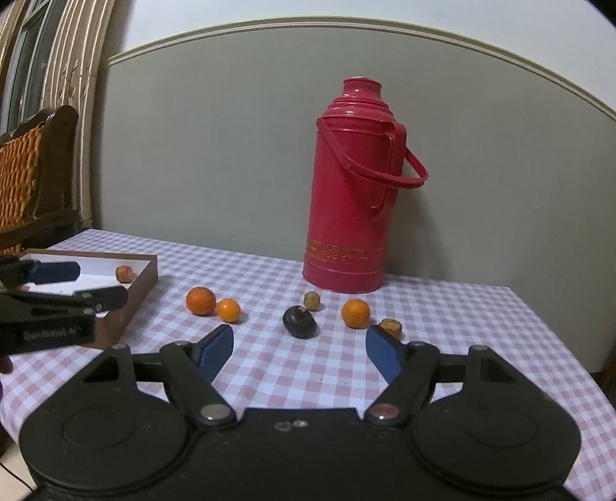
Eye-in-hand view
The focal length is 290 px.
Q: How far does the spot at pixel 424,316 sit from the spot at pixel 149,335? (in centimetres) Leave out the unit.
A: 39.7
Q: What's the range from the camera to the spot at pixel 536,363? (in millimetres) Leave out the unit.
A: 286
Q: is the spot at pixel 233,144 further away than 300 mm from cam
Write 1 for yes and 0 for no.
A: 1
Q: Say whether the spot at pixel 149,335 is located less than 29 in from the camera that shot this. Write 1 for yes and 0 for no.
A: 1
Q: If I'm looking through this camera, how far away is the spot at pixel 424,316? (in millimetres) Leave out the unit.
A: 420
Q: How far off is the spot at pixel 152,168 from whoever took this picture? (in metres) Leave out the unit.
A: 0.660
